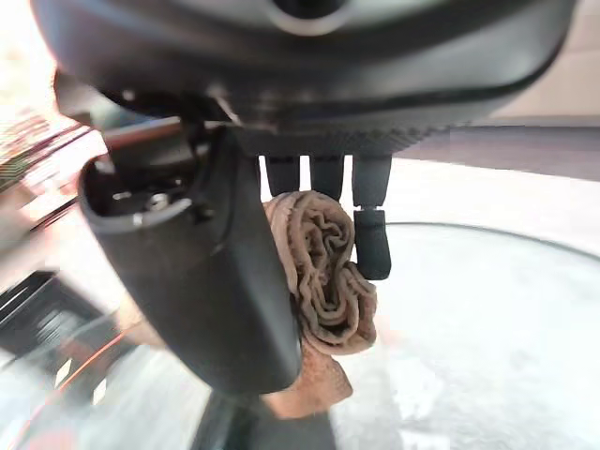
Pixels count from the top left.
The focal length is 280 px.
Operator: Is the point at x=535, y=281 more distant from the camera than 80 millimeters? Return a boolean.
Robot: true
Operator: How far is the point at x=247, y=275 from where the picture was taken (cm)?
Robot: 6.8 centimeters
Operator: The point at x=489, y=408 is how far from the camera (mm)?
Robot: 113 millimeters
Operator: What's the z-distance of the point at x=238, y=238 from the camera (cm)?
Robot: 6.3 centimeters
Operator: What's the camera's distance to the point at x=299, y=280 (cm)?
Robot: 9.6 centimeters
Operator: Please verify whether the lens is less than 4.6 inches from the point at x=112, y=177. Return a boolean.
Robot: true
